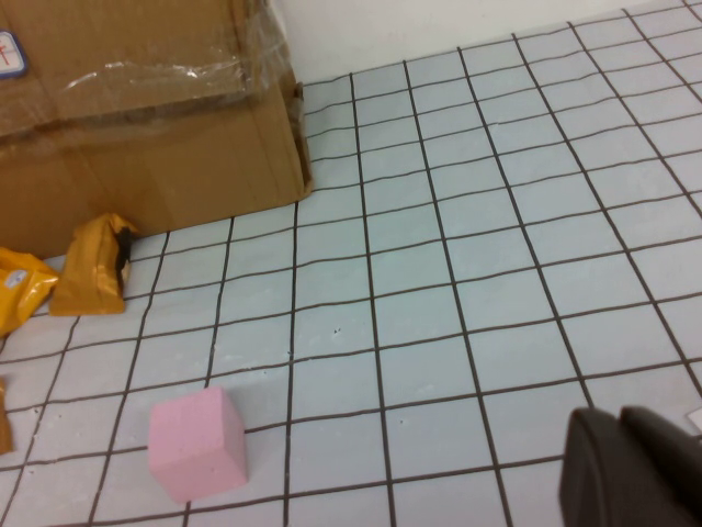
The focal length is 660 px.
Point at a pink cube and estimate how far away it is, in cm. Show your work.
Pixel: (195, 430)
Edges: (181, 397), (210, 494)
Apparent size = sqrt((210 - 181)**2 + (494 - 397)**2) = 101 px
True size ~ 5.1 cm
Distance from the camera = focal length * true size / apparent size = 660 * 5.1 / 101 = 33.3 cm
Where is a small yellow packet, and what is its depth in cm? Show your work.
Pixel: (95, 268)
Edges: (85, 314), (100, 216)
Apparent size = sqrt((100 - 85)**2 + (314 - 216)**2) = 99 px
True size ~ 6.7 cm
Distance from the camera = focal length * true size / apparent size = 660 * 6.7 / 99 = 44.7 cm
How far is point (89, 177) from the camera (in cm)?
45.0
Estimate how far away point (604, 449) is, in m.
0.099
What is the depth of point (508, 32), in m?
0.642
